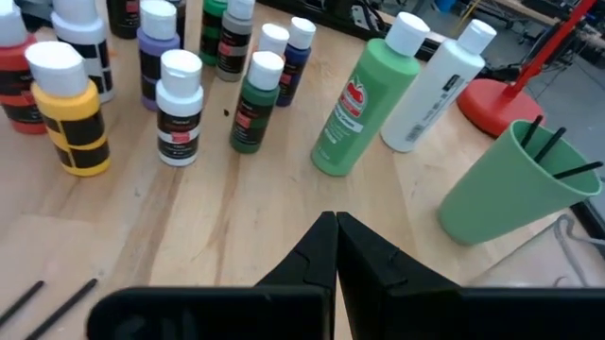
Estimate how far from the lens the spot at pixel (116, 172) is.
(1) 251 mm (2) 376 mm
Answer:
(1) 251 mm
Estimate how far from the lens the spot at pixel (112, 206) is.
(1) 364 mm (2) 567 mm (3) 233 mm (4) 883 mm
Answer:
(3) 233 mm
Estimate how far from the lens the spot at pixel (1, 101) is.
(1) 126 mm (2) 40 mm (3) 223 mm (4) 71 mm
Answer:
(3) 223 mm
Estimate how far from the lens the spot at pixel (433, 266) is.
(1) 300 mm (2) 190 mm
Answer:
(1) 300 mm
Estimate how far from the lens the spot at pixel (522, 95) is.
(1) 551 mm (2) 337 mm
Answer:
(1) 551 mm
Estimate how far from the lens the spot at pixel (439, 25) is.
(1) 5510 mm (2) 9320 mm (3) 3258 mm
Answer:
(3) 3258 mm
